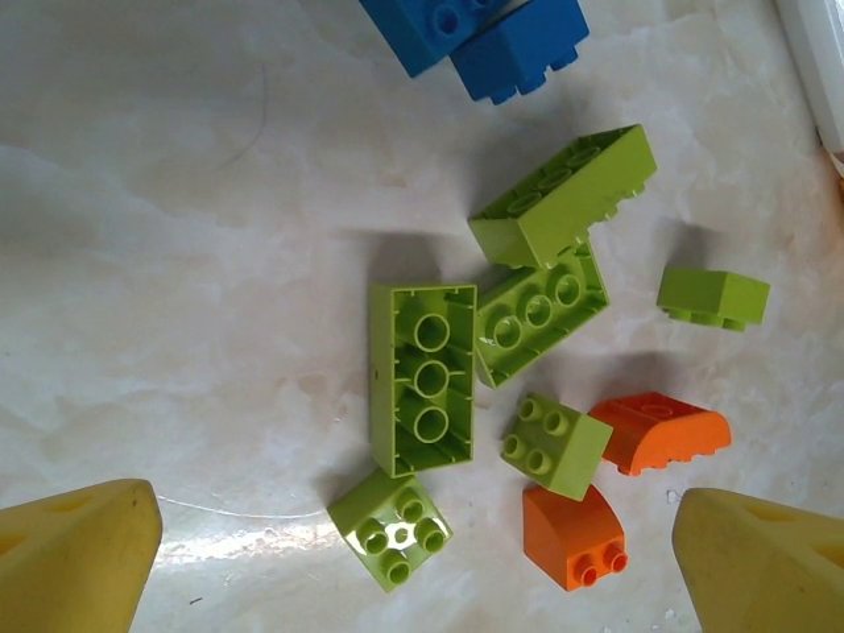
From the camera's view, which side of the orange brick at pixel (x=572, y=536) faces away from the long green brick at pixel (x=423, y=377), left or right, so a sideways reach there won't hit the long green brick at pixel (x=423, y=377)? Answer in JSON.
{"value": "right"}

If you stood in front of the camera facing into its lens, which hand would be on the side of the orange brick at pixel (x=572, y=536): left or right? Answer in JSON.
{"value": "left"}

